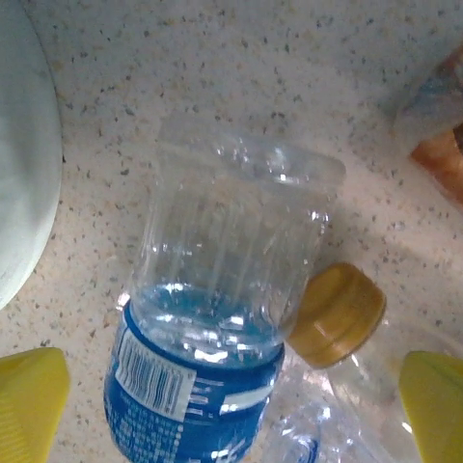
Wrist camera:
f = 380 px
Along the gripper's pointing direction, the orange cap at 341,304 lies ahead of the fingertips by 39 mm.
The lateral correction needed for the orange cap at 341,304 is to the right.
